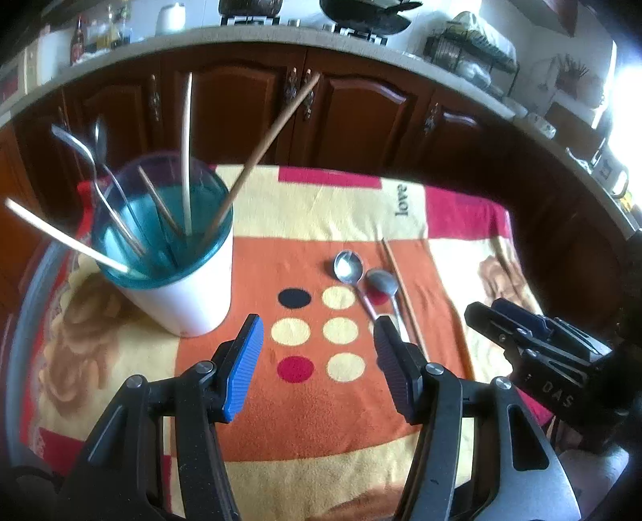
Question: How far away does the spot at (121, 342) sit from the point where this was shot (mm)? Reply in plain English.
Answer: Measured from the camera, the spot at (121, 342) is 194 mm away.

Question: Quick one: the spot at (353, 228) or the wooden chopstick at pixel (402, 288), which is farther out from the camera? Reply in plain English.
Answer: Of the wooden chopstick at pixel (402, 288) and the spot at (353, 228), the more distant from the viewpoint is the spot at (353, 228).

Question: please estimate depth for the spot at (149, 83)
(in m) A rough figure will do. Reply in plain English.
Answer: The depth of the spot at (149, 83) is 0.43 m.

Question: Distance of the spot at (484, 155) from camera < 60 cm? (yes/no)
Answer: no

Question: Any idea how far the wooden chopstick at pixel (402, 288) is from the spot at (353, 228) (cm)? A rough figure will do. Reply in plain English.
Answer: The Euclidean distance from the wooden chopstick at pixel (402, 288) to the spot at (353, 228) measures 11 cm.

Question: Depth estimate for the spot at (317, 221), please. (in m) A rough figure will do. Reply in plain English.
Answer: Measured from the camera, the spot at (317, 221) is 0.34 m away.

